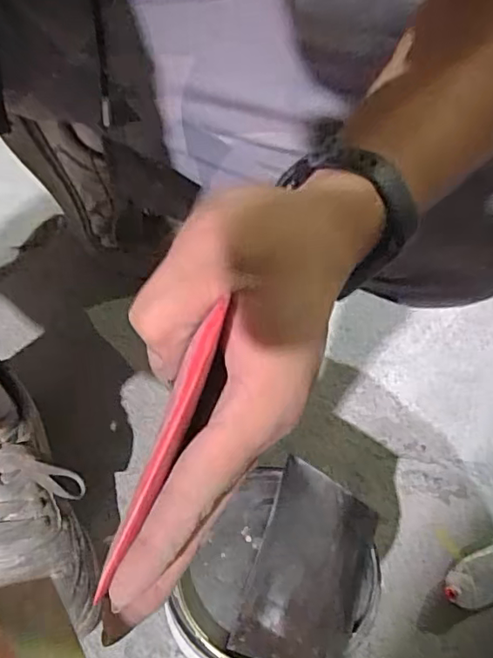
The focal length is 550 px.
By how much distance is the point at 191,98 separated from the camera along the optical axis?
1.286ft

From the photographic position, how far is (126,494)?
0.479 m

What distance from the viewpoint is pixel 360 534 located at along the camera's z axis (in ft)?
1.234

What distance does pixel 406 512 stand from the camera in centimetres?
50.4

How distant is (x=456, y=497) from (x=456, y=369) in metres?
0.146

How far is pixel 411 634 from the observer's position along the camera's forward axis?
0.438m

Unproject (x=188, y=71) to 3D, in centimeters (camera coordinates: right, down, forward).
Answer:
(-3.7, -14.1, 37.8)

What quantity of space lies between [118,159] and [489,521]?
0.470 metres

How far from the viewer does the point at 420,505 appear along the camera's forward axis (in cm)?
51.0

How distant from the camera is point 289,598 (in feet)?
1.130

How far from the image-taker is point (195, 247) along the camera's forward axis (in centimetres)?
18.8

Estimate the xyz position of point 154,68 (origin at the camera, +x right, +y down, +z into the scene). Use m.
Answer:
(-0.057, -0.143, 0.379)

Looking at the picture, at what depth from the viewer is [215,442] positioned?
0.181 metres

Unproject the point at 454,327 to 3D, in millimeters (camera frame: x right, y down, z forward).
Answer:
(222, 12, 640)

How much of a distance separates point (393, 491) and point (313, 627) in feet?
0.689

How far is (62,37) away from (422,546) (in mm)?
463

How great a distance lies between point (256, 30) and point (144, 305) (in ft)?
0.799
